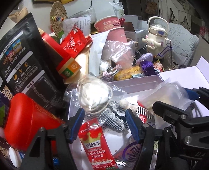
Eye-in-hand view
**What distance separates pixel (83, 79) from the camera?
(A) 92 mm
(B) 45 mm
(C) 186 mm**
C

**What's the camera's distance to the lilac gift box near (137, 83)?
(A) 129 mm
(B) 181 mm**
B

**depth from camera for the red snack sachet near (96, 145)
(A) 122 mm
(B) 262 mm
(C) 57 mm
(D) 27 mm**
A

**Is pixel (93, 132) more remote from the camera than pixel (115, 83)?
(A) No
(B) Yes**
A

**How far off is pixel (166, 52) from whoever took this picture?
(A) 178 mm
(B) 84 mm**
A

